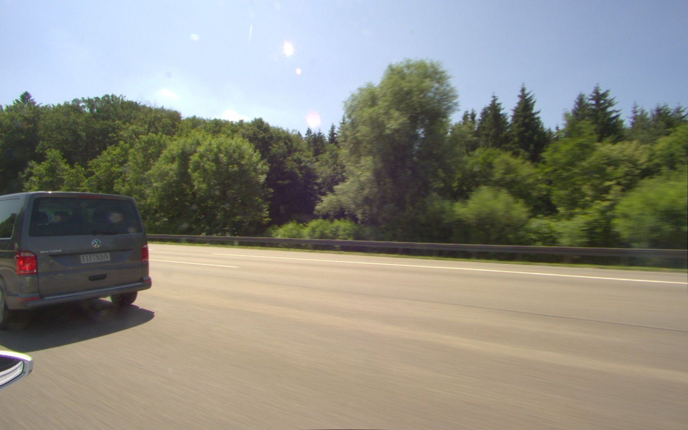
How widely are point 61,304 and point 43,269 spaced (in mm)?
509

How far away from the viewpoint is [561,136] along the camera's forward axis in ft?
76.9

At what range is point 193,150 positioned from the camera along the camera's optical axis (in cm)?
3825

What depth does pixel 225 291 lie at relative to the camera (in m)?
7.80

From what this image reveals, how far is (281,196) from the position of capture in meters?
50.6

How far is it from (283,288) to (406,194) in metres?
20.0

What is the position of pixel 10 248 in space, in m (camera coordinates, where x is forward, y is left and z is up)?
(4.74, 4.51, -0.35)

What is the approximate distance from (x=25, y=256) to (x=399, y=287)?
6589 mm

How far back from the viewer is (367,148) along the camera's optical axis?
26902mm

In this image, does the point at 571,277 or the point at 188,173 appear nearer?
the point at 571,277

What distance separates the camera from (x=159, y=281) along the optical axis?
5.09 metres

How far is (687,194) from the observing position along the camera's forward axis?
18.0m

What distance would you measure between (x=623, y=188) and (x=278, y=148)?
4060 centimetres

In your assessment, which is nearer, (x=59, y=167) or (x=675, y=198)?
(x=675, y=198)

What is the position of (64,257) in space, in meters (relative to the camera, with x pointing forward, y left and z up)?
(4.23, 3.36, -0.42)

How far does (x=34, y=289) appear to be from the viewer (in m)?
4.26

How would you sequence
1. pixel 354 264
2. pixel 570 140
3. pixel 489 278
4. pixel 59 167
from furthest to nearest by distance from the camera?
pixel 59 167 → pixel 570 140 → pixel 354 264 → pixel 489 278

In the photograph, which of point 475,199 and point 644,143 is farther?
point 644,143

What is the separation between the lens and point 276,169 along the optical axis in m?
50.7

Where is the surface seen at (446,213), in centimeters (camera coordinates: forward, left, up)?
(2317, -672, 53)

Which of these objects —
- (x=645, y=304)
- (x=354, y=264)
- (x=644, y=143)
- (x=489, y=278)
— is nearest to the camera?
(x=645, y=304)

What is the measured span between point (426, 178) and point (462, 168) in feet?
18.5

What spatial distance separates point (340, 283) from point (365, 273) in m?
2.31
